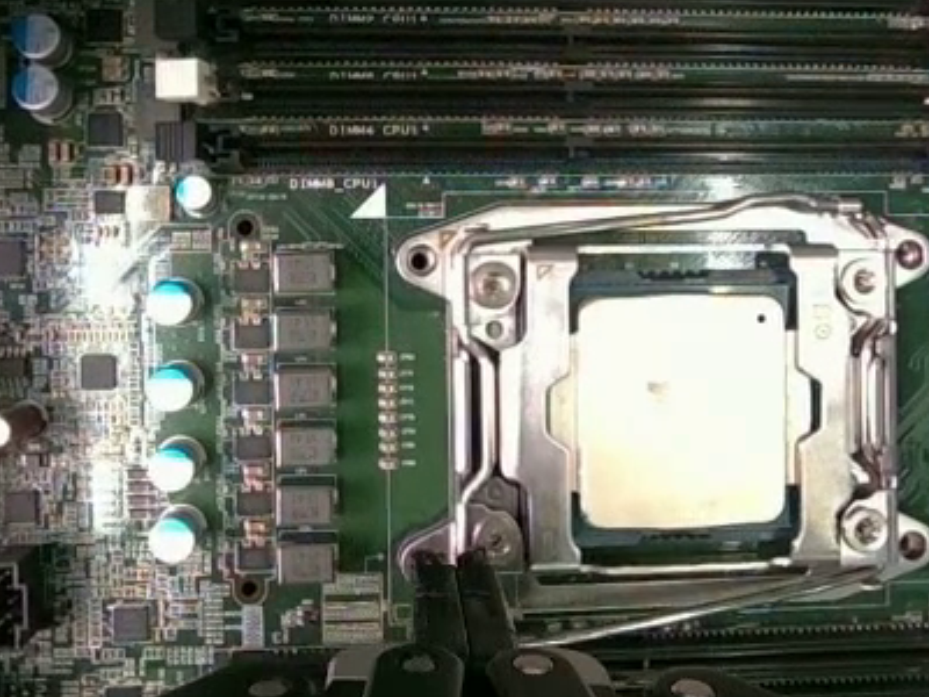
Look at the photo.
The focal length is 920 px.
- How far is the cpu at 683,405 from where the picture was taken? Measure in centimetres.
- 16.8cm
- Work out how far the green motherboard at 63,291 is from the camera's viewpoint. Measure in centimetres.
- 16.9cm
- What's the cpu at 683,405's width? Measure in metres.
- 0.039m
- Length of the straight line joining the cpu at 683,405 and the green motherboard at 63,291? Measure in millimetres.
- 115mm
